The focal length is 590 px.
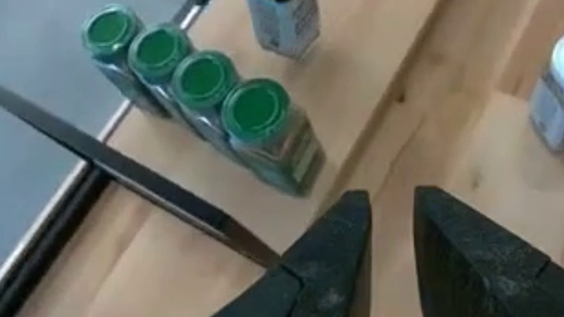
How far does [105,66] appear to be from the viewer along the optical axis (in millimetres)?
438

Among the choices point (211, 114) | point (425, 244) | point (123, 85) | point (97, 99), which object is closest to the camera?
point (425, 244)

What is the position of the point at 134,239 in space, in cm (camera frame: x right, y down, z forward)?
(-12.6, 6.8, 53.0)

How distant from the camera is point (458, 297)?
0.254ft

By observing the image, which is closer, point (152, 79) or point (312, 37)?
point (152, 79)

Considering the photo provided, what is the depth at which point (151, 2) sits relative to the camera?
1672 mm

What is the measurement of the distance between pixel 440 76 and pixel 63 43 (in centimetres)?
142.1

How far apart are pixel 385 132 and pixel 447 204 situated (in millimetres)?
419

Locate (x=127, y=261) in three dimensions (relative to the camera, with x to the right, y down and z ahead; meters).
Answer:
(-0.130, 0.086, 0.524)

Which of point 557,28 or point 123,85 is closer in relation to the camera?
point 123,85

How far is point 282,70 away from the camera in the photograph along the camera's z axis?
50.7cm

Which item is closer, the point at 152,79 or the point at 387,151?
the point at 152,79

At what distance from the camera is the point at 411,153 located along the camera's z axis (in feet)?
1.631

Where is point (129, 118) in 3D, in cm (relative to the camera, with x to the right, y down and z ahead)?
(-13.2, -3.6, 52.7)

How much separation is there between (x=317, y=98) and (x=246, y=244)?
171 millimetres

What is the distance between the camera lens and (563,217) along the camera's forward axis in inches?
17.55

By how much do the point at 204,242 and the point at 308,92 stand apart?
0.154 m

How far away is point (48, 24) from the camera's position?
68.30 inches

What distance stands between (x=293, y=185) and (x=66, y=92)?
133.5cm

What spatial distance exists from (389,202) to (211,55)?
0.636 ft

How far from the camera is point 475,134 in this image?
0.489 meters

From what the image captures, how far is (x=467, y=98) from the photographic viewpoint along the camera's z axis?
504 mm

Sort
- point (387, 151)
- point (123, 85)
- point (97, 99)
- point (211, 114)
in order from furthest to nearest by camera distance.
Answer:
point (97, 99), point (387, 151), point (123, 85), point (211, 114)
